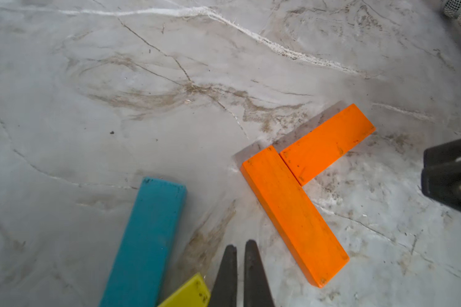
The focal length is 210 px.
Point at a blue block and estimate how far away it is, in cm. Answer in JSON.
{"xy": [130, 295], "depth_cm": 11.6}
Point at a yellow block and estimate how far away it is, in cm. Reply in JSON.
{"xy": [188, 300], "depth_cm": 11.9}
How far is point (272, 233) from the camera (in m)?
0.150
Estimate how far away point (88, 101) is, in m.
0.171
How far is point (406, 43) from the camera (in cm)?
25.3
